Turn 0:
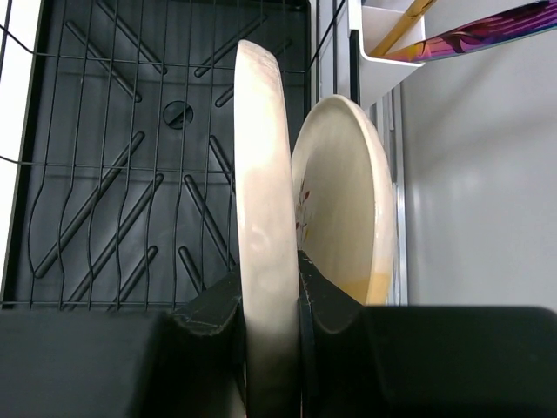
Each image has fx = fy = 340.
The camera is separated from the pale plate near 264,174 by 0.08 m.
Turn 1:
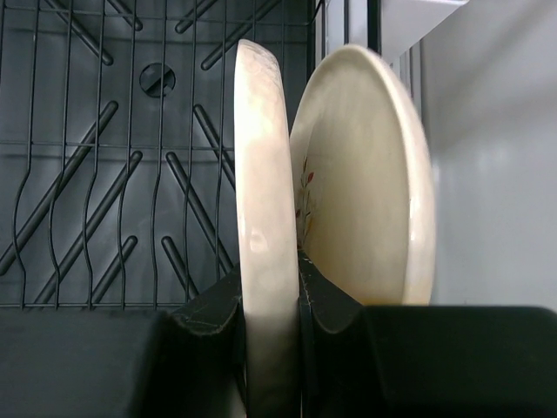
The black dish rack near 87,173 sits 0.31 m from the camera.
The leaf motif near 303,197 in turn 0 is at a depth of 0.31 m.
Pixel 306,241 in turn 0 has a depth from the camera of 0.29 m.
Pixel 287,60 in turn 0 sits 0.40 m from the camera.
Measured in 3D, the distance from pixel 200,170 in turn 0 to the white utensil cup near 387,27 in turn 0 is 0.23 m.
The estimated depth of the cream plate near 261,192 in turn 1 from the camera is 0.08 m.
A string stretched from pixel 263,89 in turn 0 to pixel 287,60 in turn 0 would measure 0.34 m.
